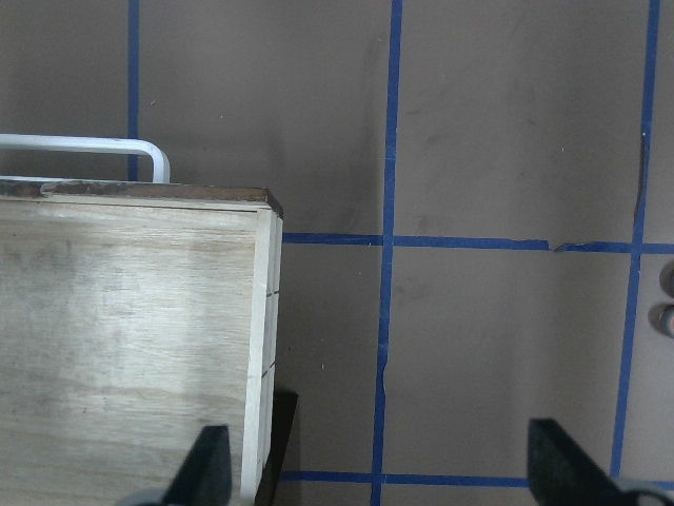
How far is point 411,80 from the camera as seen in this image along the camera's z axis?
454 mm

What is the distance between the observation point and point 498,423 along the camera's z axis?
486mm

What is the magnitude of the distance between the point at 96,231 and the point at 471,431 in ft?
1.27

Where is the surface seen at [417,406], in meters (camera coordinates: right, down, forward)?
(0.079, 0.150, 0.485)

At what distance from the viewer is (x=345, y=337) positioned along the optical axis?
479 mm

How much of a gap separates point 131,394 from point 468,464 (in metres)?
0.33

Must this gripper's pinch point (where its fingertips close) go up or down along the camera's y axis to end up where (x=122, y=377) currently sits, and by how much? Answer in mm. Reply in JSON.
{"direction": "down", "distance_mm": 33}

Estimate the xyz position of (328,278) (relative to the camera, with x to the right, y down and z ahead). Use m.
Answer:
(-0.010, 0.023, 0.473)

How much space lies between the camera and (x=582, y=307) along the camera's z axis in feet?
1.55

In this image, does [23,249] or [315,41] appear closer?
[23,249]

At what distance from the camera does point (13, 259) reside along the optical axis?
1.192 feet

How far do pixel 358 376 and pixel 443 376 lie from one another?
0.08m

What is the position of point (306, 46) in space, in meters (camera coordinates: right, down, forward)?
(-0.029, -0.192, 0.451)

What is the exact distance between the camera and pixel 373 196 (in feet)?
1.52

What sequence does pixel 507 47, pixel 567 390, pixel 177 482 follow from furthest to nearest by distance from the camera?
pixel 567 390 > pixel 507 47 > pixel 177 482

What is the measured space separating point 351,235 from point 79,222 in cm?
23.1

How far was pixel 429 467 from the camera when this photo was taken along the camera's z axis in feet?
1.61

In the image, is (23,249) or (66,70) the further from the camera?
(66,70)

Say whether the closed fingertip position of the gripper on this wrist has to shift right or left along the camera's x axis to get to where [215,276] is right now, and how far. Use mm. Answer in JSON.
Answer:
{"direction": "left", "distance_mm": 103}

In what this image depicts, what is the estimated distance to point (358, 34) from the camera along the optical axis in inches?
17.71

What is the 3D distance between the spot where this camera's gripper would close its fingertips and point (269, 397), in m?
0.20

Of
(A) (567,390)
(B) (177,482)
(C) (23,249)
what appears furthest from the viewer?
(A) (567,390)

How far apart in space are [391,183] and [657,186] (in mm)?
253

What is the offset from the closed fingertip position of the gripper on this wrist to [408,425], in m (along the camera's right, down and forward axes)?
(0.057, 0.112, 0.326)

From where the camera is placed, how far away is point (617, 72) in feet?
1.48

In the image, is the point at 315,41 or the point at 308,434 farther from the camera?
the point at 308,434

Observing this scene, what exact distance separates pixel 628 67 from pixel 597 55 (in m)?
0.03
